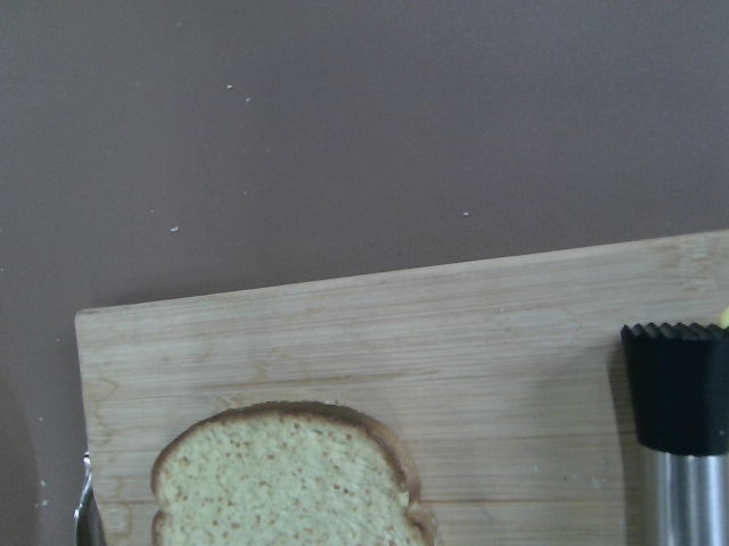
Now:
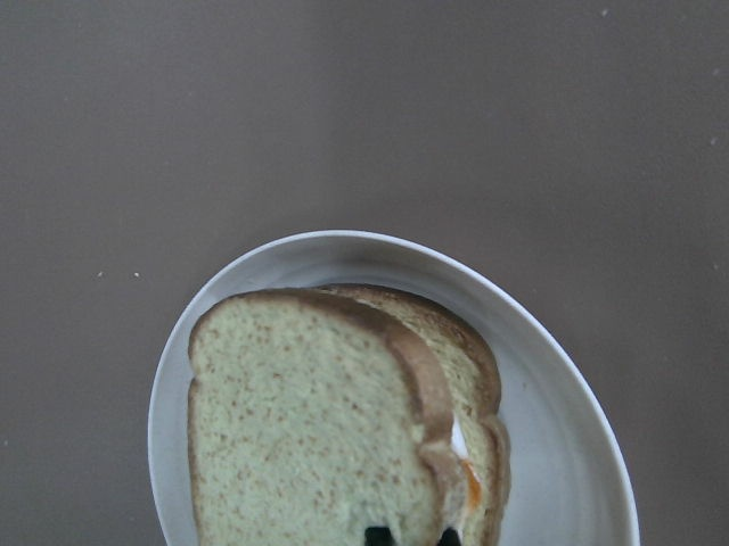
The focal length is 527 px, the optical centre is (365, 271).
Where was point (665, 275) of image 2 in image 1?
out of view
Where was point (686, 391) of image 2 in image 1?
[3, 424]
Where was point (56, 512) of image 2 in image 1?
out of view
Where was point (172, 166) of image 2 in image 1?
out of view
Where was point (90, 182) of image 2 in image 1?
out of view
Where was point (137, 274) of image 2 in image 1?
out of view
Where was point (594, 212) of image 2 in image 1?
out of view
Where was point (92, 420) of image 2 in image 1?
out of view
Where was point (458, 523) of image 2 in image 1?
out of view
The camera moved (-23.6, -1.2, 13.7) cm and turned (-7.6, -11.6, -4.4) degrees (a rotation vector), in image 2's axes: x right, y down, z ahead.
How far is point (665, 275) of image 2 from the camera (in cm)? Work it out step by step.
Match in image 1: out of view, so can't triangulate
Depth: about 17.2 cm
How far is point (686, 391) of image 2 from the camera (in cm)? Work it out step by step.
Match in image 1: (3, 424)
Lens distortion: small
Corrected for the turn = (3, 424) rotated by (7.6, 11.6, 4.4) degrees = (142, 318)
Parallax in x = 142 - 686 = -544 px
Pixels from centre = 142 - 365 = -223 px
Depth = (focal length * move right - pixels from centre * move ahead) / parallax = (527 * (-23.6) - (-223) * 13.7) / (-544) = (-12437.2 - (-3055.1)) / (-544) = -9382.1 / (-544) = 17.2 cm
